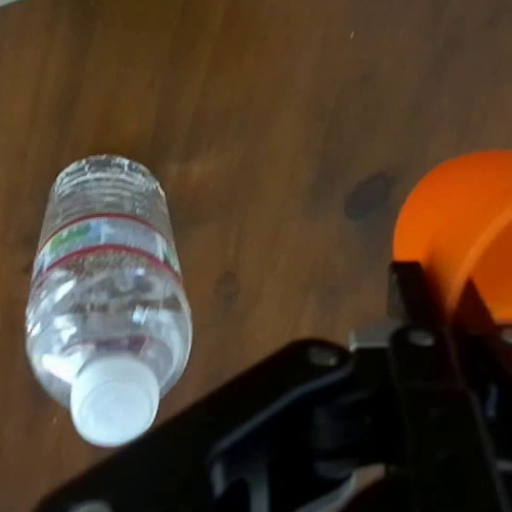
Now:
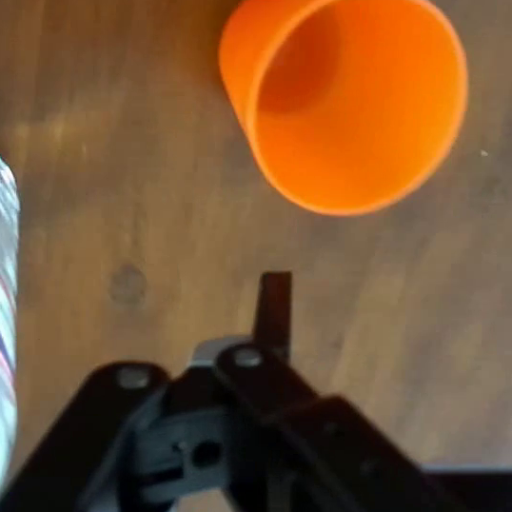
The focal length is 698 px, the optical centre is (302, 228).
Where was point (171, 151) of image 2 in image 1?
[270, 191]
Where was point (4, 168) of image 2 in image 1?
[161, 192]
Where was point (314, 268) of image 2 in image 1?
[364, 289]
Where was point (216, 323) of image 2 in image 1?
[285, 321]
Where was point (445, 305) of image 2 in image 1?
hidden
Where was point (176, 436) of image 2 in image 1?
on the gripper
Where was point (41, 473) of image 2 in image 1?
on the gripper
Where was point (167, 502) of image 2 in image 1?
on the gripper
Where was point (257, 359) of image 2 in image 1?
on the gripper
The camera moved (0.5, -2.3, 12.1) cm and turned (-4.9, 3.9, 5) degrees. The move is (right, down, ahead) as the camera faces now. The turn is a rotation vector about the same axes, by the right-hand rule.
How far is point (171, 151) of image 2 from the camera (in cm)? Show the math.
In image 1: (270, 191)
Lens distortion: small
Corrected for the turn = (270, 191) rotated by (4.9, -3.9, -5) degrees = (216, 135)
Disparity in x = 216 - 171 = 45 px
Pixels from centre = 216 - 302 = -86 px
Depth = (focal length · move right - pixels from centre · move ahead) / disparity = (698 · 0.5 - (-86) · 12.1) / 45 = (349 - (-1040.6)) / 45 = 1389.6 / 45 = 30.9 cm
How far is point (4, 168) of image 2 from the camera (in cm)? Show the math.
In image 1: (161, 192)
Lens distortion: small
Corrected for the turn = (161, 192) rotated by (4.9, -3.9, -5) degrees = (104, 146)
Disparity in x = 104 - 4 = 100 px
Pixels from centre = 104 - 302 = -198 px
Depth = (focal length · move right - pixels from centre · move ahead) / disparity = (698 · 0.5 - (-198) · 12.1) / 100 = (349 - (-2395.8)) / 100 = 2744.8 / 100 = 27.4 cm
